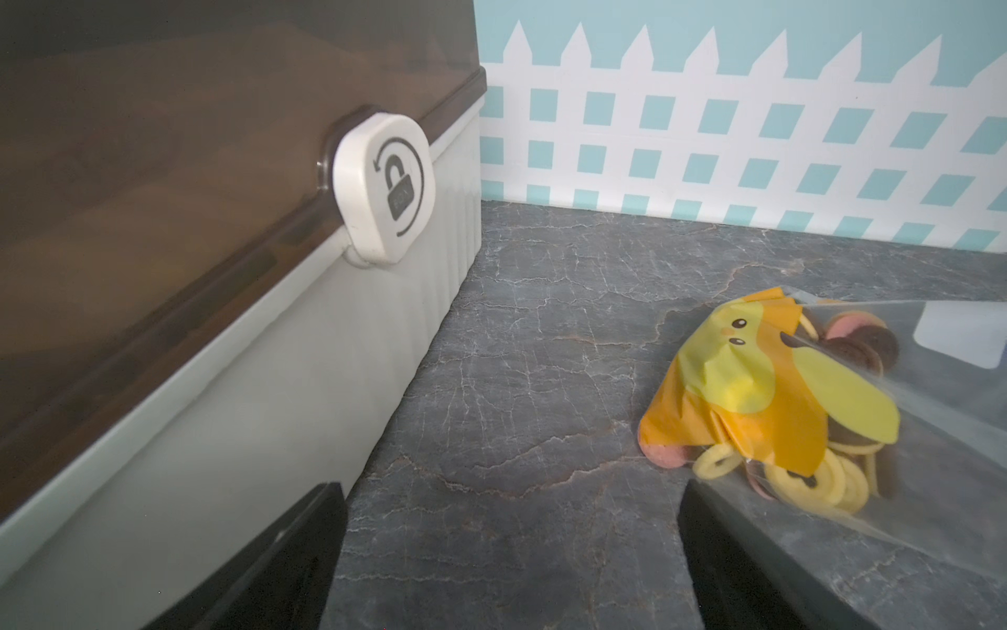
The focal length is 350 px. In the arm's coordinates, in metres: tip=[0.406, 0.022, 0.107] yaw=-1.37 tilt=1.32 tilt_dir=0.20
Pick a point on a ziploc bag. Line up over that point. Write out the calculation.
Ziploc bag: pixel (844, 403)
Spot straight below the gripper: (505, 596)
Error right in the image: about 0.150 m
Error up in the image: about 0.051 m
Image right, in the arm's axes = (cos(yaw), sin(yaw)) = (cos(-1.37), sin(-1.37)) = (0.199, -0.980)
Image up, in the arm's axes = (-sin(yaw), cos(yaw)) = (0.980, 0.199)
Move = error right * image right + error up * image up = 0.150 * (0.199, -0.980) + 0.051 * (0.980, 0.199) = (0.080, -0.137) m
Goal = tip + move = (0.406, 0.022) + (0.080, -0.137) = (0.486, -0.115) m
Distance to move = sqrt(0.080^2 + (-0.137)^2) = 0.159 m
Lined up before moving (within 0.02 m)? 0.159 >= 0.02, so no
